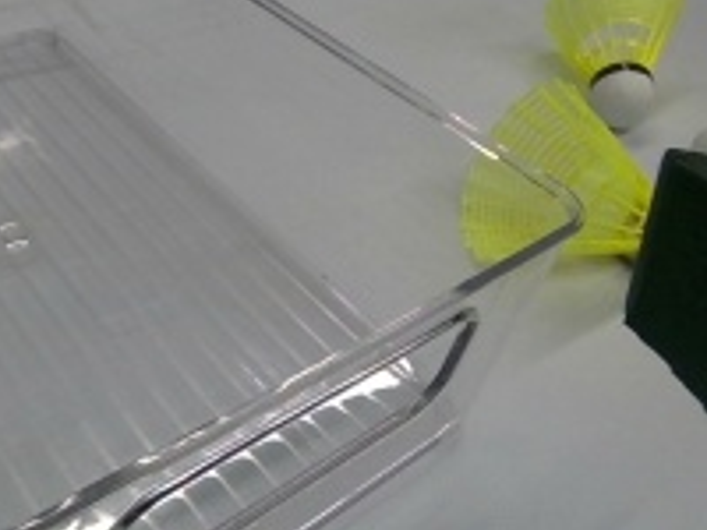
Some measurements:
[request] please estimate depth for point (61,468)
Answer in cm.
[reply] 17.9 centimetres.
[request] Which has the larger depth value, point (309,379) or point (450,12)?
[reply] Point (450,12).
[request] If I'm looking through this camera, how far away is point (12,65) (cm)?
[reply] 30.0 centimetres.
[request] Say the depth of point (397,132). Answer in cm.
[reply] 20.1 centimetres.
